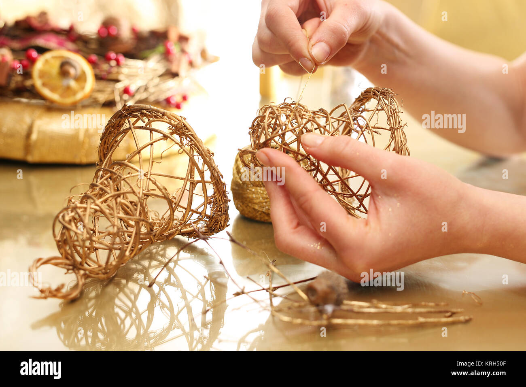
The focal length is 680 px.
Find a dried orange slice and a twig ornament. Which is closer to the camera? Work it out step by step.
Dried orange slice: at (63, 77), depth ≈ 68.8 cm
Twig ornament: at (136, 198), depth ≈ 47.2 cm
Depths: 47.2 < 68.8
Closer: twig ornament
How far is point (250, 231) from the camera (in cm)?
52.1
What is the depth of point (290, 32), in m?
0.487
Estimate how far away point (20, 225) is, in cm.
52.7
